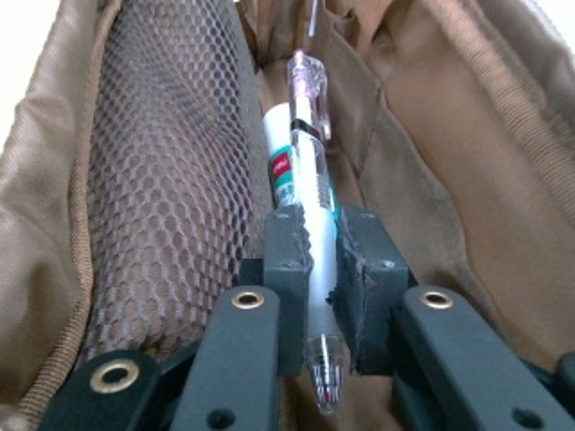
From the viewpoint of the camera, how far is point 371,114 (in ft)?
0.444

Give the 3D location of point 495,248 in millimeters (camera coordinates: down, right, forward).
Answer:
(7, 47, 88)

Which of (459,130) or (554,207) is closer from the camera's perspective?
(554,207)

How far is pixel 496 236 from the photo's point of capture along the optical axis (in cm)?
8.7

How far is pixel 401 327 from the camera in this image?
0.226 feet

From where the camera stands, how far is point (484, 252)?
0.300 feet

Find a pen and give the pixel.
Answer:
[309, 223]

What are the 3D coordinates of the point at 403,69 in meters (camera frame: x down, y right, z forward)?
(-0.042, 0.033, 0.112)

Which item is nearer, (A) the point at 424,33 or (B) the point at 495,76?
(B) the point at 495,76

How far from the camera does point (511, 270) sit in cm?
8.5

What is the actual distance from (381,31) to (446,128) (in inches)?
1.64

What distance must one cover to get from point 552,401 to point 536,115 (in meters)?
0.049

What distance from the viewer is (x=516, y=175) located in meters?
0.078

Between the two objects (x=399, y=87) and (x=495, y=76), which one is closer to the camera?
(x=495, y=76)

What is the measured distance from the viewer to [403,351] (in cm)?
7.3

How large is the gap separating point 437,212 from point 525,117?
38 millimetres

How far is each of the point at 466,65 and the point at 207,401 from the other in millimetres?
86

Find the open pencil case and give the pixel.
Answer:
[482, 180]

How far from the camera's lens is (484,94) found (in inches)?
3.29
